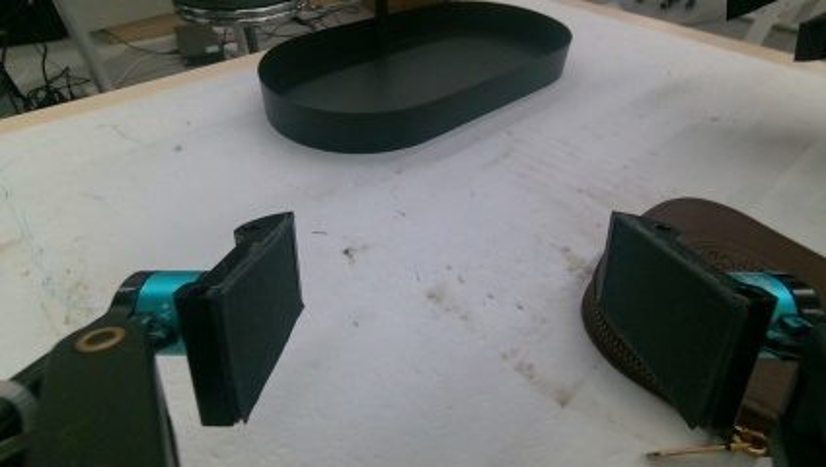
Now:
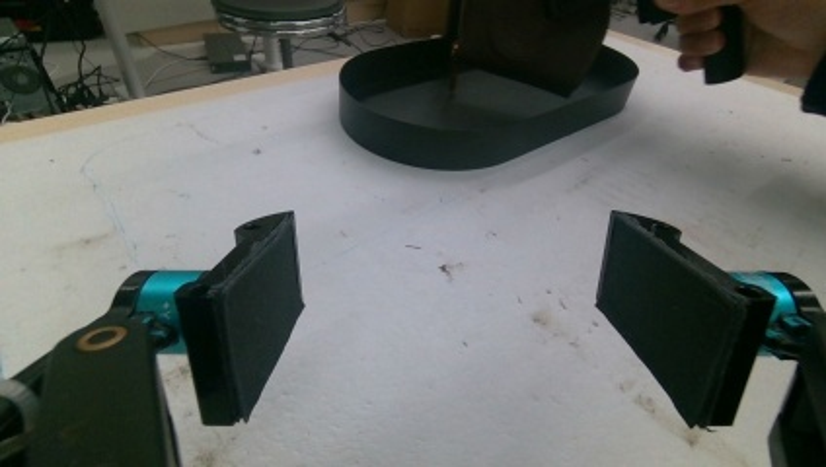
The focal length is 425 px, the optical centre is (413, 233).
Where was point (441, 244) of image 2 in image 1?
[348, 228]
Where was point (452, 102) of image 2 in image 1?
[384, 83]
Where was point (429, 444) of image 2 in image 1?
[305, 422]
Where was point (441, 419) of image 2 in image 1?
[321, 397]
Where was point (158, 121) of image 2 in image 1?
[81, 124]
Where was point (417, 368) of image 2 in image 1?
[305, 350]
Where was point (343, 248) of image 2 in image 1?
hidden
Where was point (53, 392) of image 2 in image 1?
on the gripper
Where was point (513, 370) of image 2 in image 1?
[399, 346]
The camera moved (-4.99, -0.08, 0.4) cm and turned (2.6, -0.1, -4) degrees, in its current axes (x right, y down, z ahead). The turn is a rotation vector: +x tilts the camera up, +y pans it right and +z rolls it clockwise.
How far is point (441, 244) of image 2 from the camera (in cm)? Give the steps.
In image 1: (348, 228)
Lens distortion: small
Without the rotation = (348, 228) rotated by (-2.6, 0.1, 4) degrees = (349, 243)
Disparity in x = 349 - 441 = -92 px
Pixels from centre = 349 - 413 = -64 px
Depth = (focal length · move right - pixels from centre · move ahead) / disparity = (425 · (-4.99) - (-64) · 0.4) / (-92) = (-2120.75 - (-25.6)) / (-92) = -2095.15 / (-92) = 22.8 cm
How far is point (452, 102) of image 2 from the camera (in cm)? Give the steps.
In image 1: (384, 83)
Lens distortion: small
Without the rotation = (384, 83) rotated by (-2.6, 0.1, 4) degrees = (395, 103)
Disparity in x = 395 - 452 = -57 px
Pixels from centre = 395 - 413 = -18 px
Depth = (focal length · move right - pixels from centre · move ahead) / disparity = (425 · (-4.99) - (-18) · 0.4) / (-57) = (-2120.75 - (-7.2)) / (-57) = -2113.55 / (-57) = 37.1 cm
